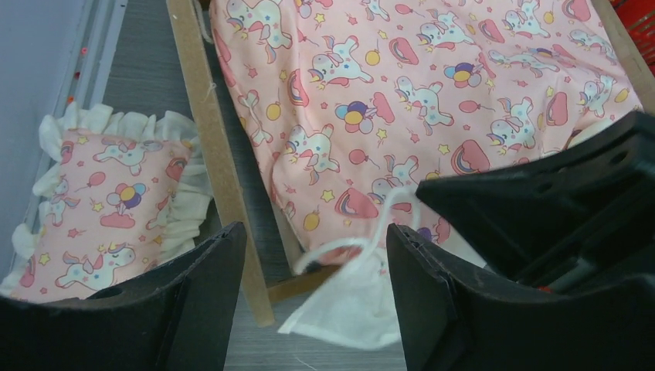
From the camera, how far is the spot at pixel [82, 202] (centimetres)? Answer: The depth is 33 centimetres.
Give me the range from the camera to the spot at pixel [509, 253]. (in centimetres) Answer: Its depth is about 20 centimetres.
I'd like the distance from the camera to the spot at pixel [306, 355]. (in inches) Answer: Close to 15 inches.
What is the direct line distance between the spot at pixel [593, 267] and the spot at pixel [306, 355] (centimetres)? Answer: About 32 centimetres.
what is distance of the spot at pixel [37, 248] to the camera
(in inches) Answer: Close to 13 inches.
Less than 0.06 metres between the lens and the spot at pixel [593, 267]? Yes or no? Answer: no
